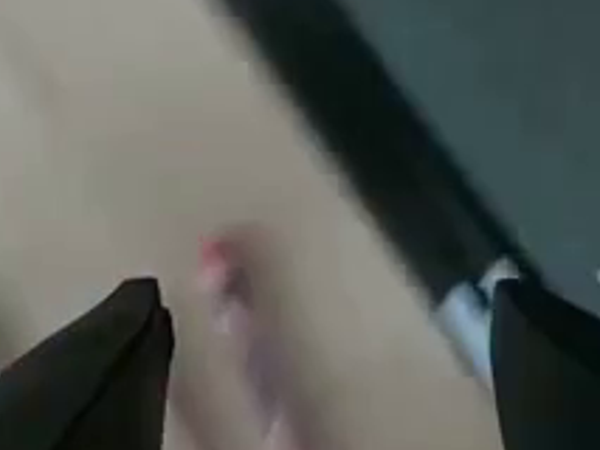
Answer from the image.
- 30 centimeters — is the spot at column 319, row 285 closer than that to the camera? (yes/no)
= Yes.
- What's the distance from my viewpoint to the spot at column 29, row 277 (cm)?
= 23.1
- Depth to the spot at column 328, row 54, please. Use cm.
= 21.8
- i need the depth for the spot at column 190, row 212
Use cm.
= 22.7
